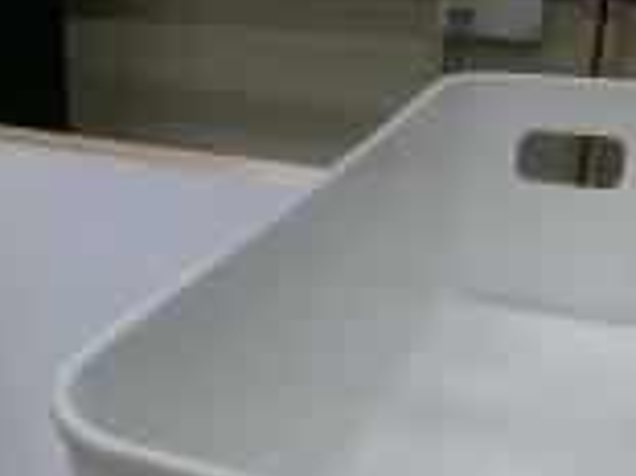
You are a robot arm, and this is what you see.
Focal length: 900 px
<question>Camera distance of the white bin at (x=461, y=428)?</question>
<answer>It's 29.2 centimeters away.</answer>
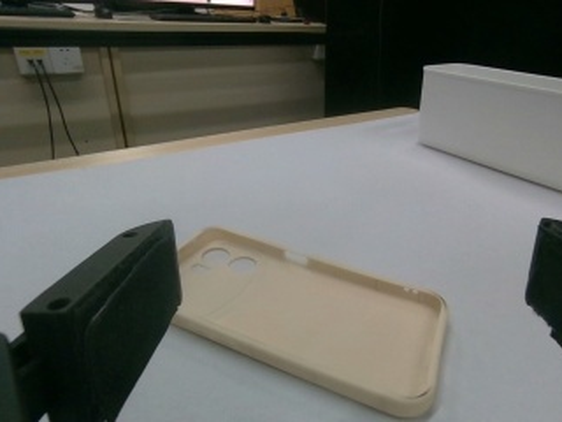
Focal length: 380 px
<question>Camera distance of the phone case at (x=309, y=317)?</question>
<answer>It's 21.4 centimeters away.</answer>
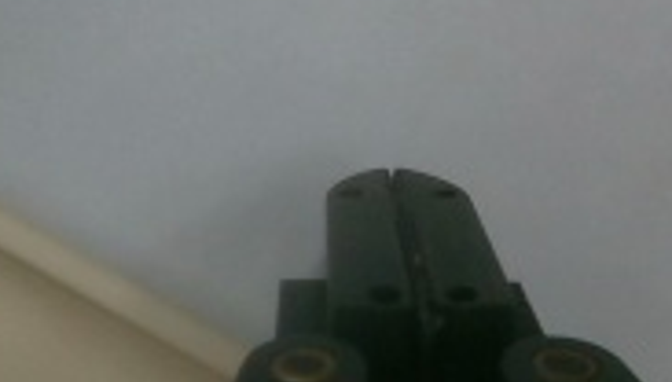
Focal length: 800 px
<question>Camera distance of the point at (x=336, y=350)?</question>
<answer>It's 6.6 centimeters away.</answer>
